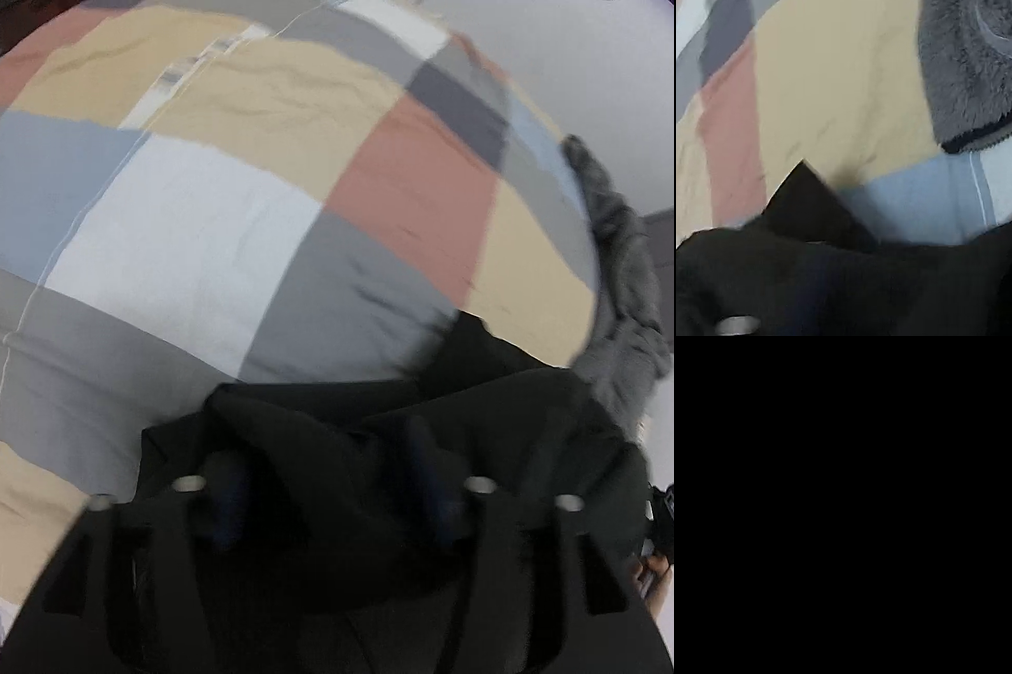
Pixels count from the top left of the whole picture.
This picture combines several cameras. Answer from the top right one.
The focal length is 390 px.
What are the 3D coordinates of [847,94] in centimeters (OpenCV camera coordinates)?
(0.2, -6.4, 33.9)

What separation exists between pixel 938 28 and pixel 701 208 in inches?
19.14

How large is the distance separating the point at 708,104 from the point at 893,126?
0.396 m

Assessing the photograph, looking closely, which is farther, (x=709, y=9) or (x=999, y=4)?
(x=709, y=9)

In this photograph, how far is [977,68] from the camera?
0.210 metres

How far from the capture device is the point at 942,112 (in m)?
0.242

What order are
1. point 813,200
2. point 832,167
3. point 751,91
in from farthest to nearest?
point 751,91
point 832,167
point 813,200

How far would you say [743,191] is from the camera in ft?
1.587

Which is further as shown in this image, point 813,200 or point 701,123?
point 701,123

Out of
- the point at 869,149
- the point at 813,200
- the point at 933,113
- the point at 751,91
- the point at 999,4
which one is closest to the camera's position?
the point at 999,4

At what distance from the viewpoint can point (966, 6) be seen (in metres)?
0.204

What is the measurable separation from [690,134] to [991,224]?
1.798ft

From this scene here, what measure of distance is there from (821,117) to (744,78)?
0.187 metres

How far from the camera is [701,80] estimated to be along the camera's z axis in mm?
628

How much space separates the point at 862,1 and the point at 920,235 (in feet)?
0.679

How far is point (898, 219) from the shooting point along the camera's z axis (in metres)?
0.289

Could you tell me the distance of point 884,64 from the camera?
303mm

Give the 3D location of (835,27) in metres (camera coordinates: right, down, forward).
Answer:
(-0.010, -0.132, 0.355)

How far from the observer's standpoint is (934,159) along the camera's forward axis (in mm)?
266

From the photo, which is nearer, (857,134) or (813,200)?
(813,200)

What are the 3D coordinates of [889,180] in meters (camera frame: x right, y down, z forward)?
(0.035, 0.010, 0.298)

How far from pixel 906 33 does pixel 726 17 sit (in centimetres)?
39.9

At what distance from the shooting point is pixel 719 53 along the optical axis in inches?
22.75
